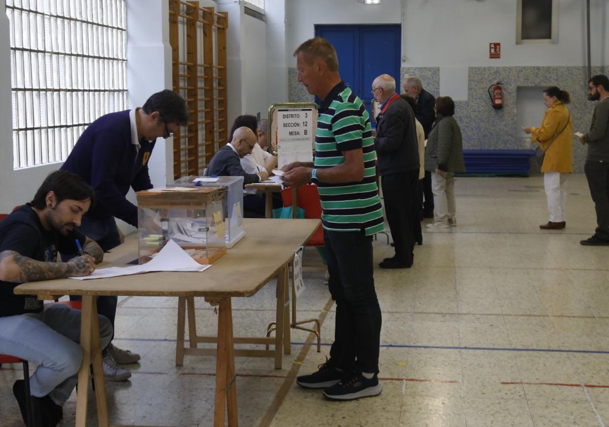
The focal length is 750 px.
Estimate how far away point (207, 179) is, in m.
3.525
